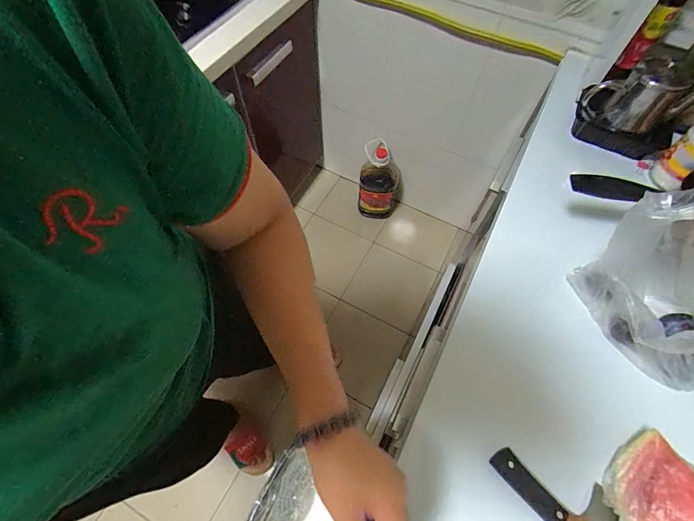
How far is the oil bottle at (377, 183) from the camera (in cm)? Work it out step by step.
Opposite edges: (383, 139), (379, 219)
True size ~ 33.3 cm
Size in pixels = sqrt((383 - 379)**2 + (219 - 139)**2) = 80 px
Focal length ~ 350 px
Depth = focal length * true size / size in pixels = 350 * 33.3 / 80 = 145.7 cm
